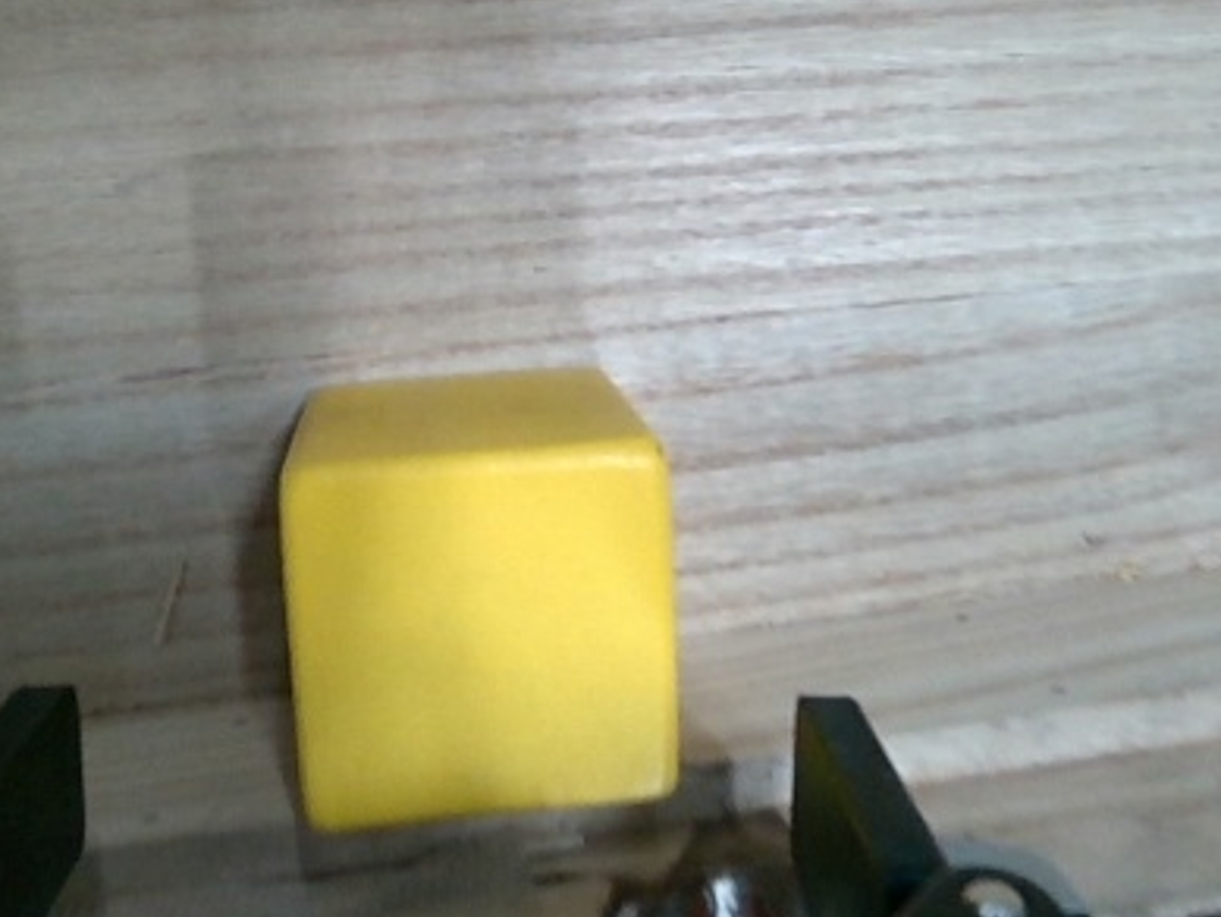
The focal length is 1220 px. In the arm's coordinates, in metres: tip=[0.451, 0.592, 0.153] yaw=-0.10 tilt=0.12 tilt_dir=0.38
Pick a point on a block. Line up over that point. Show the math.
Block: pixel (478, 588)
Going straight down, the gripper lands at: (449, 726)
Gap right in the image ~ 0.004 m
Gap up in the image ~ 0.023 m
Image right, in the arm's axes = (cos(yaw), sin(yaw)) = (cos(-0.10), sin(-0.10)) = (0.995, -0.100)
Image up, in the arm's axes = (-sin(yaw), cos(yaw)) = (0.100, 0.995)
Move = gap right * image right + gap up * image up = 0.004 * (0.995, -0.100) + 0.023 * (0.100, 0.995) = (0.006, 0.022) m
Goal = tip + move = (0.451, 0.592) + (0.006, 0.022) = (0.457, 0.614) m
Distance to move = sqrt(0.006**2 + 0.022**2) = 0.023 m
Lined up before the move (within 0.02 m)? 0.023 >= 0.02, so no
